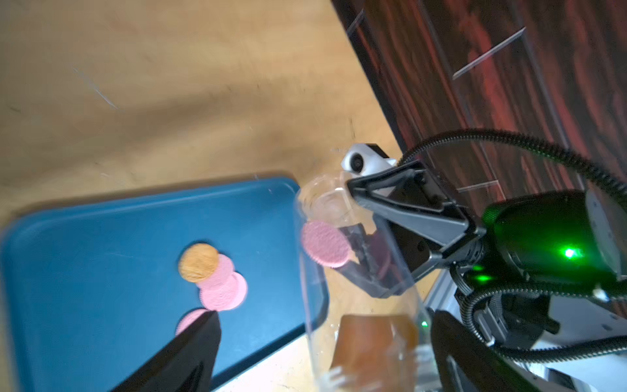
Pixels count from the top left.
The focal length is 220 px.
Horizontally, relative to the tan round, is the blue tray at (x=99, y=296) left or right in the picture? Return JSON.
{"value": "left"}

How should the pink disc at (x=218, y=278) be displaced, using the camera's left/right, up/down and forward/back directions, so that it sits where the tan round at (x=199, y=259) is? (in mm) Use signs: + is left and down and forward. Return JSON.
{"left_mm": 20, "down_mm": -24, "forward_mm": -7}

